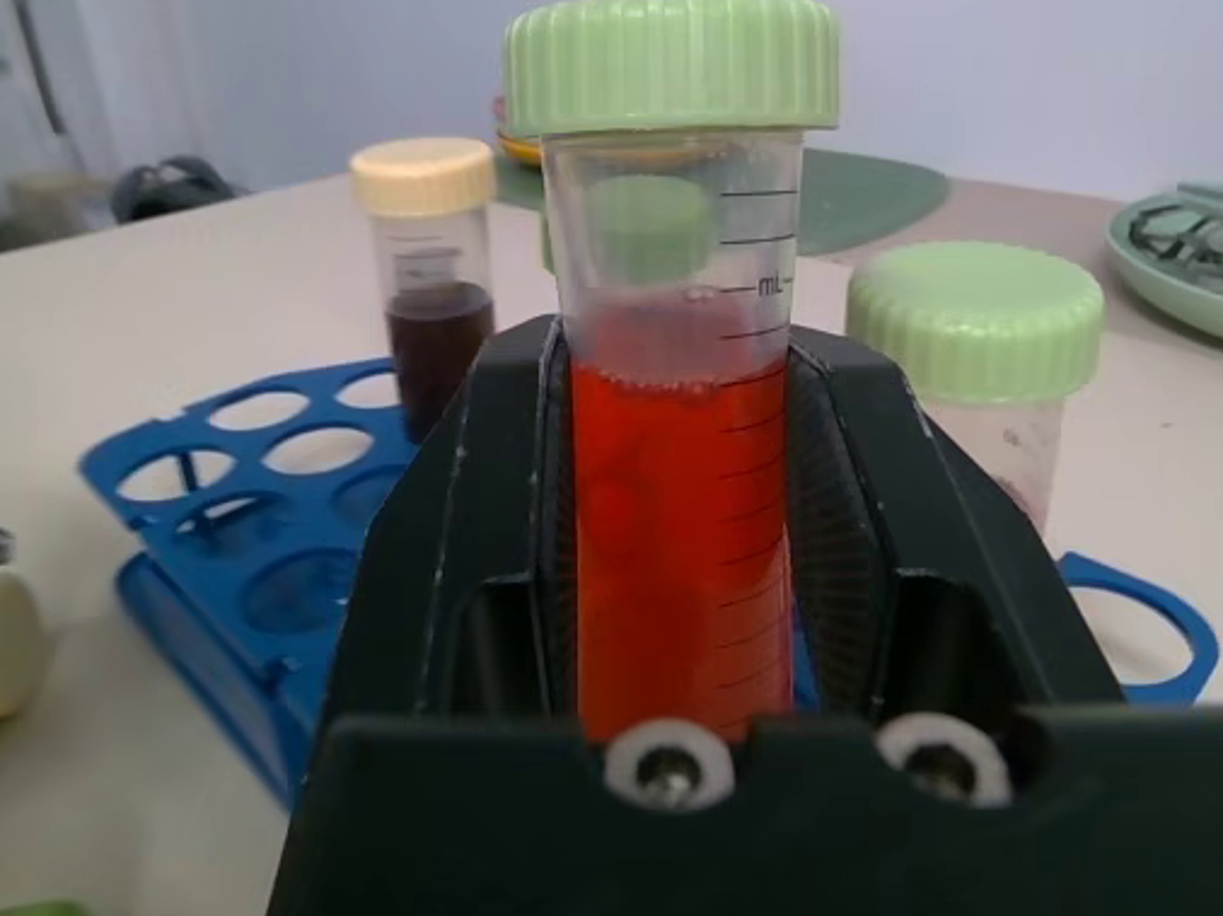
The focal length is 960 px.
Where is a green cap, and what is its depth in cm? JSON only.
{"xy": [987, 322], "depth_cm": 10.1}
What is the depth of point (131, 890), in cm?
18.0
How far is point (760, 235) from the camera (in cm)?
8.9
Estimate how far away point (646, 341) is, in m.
0.09
